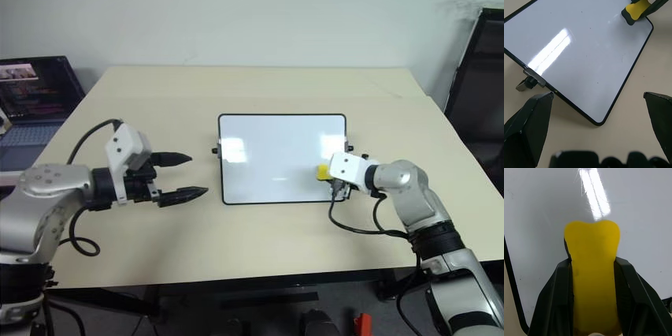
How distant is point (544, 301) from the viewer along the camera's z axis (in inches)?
2.49

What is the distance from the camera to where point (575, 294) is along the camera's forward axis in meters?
0.079

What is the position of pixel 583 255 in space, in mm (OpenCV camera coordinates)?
(-2, 2, 84)

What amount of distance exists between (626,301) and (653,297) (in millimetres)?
11

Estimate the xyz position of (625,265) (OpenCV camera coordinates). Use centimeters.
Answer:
(2.0, 0.7, 8.1)

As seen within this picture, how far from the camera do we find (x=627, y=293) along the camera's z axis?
69mm

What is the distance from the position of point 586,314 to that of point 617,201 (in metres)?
0.096

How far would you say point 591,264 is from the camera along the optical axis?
0.274 ft

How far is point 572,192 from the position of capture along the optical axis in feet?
0.409

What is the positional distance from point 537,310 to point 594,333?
0.108ft

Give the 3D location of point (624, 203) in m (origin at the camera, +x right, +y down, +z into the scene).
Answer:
(0.031, -0.042, 0.131)

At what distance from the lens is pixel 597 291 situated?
0.081 m

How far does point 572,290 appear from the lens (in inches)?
3.05

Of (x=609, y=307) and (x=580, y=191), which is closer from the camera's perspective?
(x=609, y=307)

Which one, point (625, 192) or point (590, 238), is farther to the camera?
point (625, 192)

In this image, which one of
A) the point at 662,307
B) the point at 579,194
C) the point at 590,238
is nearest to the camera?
the point at 662,307

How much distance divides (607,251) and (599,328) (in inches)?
1.59

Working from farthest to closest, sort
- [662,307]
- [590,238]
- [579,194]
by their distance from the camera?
1. [579,194]
2. [590,238]
3. [662,307]

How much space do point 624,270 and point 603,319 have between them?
27 millimetres

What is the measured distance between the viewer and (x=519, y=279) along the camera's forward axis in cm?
11.9

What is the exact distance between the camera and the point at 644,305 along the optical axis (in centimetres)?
6.3

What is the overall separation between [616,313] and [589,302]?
0.61 inches

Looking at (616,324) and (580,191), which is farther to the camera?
(580,191)
